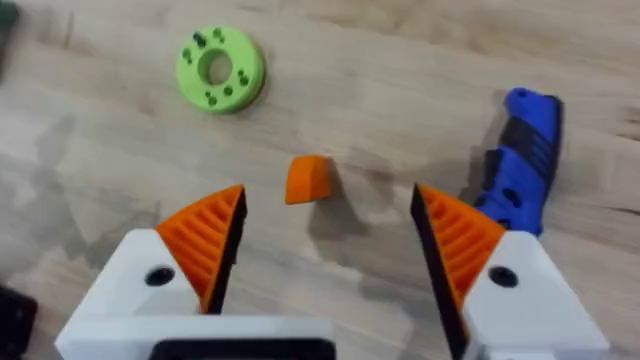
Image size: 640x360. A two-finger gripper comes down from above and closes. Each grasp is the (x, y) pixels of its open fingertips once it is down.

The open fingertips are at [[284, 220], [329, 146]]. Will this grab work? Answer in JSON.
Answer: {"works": true}

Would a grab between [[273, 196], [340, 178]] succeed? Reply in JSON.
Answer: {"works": true}

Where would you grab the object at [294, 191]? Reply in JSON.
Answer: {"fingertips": [[281, 181], [330, 175]]}

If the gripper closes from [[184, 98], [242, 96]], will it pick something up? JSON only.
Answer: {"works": false, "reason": "finger_hits_object"}

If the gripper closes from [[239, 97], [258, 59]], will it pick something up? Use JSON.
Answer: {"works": false, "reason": "too_narrow"}

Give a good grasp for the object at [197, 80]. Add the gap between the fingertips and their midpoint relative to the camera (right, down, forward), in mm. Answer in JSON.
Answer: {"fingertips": [[240, 27], [244, 114]], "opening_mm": 90, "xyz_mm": [-83, -106, 371]}

